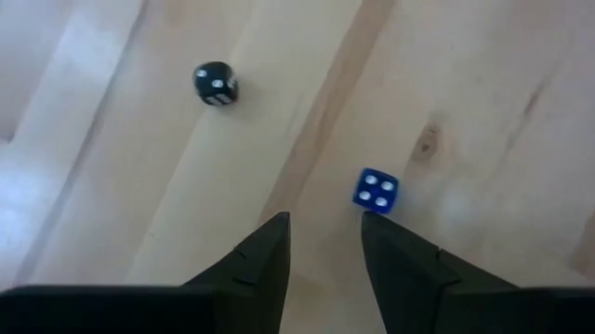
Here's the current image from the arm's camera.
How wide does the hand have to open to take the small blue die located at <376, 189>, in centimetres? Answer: 1.4 cm
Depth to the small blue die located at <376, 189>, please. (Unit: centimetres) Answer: 10.6 cm
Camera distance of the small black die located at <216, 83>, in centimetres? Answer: 11.7 cm
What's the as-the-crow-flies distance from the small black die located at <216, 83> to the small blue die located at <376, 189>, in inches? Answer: 2.9 in
